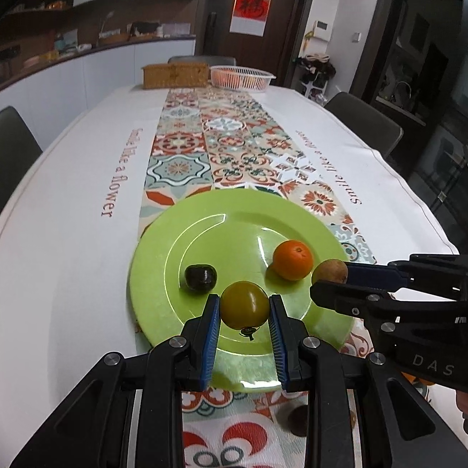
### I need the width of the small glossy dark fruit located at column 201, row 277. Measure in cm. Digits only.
2.7

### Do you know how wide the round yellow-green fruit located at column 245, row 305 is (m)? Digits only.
0.027

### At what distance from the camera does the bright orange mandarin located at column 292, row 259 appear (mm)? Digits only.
195

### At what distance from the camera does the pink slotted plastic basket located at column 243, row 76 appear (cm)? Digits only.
65.2

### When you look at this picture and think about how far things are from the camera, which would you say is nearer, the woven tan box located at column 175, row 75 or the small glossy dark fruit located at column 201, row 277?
small glossy dark fruit

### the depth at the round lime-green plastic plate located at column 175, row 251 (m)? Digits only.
0.208

